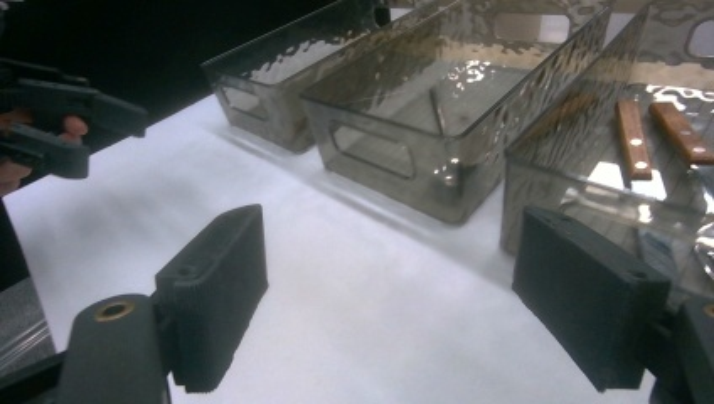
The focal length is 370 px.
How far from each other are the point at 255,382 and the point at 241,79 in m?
0.28

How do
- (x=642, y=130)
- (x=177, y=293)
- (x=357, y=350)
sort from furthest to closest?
(x=642, y=130) > (x=357, y=350) > (x=177, y=293)

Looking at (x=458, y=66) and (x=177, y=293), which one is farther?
(x=458, y=66)

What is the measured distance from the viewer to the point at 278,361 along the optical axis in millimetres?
213

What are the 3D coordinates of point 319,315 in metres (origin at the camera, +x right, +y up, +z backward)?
(-0.024, -0.072, -0.231)

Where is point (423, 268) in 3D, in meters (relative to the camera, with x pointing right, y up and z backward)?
(0.044, -0.044, -0.243)

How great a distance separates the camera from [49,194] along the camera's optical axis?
41.0cm

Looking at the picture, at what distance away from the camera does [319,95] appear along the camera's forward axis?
31.5 cm

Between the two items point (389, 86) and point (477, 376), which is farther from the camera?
point (389, 86)

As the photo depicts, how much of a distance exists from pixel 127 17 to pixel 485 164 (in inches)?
21.63

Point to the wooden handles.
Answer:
[632, 138]

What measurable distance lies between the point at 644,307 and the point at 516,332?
149 mm

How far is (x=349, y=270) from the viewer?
0.831ft

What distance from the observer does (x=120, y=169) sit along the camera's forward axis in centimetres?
42.4

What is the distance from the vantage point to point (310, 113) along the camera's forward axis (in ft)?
1.00

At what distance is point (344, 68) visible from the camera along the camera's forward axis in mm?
326

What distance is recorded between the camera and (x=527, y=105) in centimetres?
26.6

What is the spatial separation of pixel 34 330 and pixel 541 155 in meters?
1.51
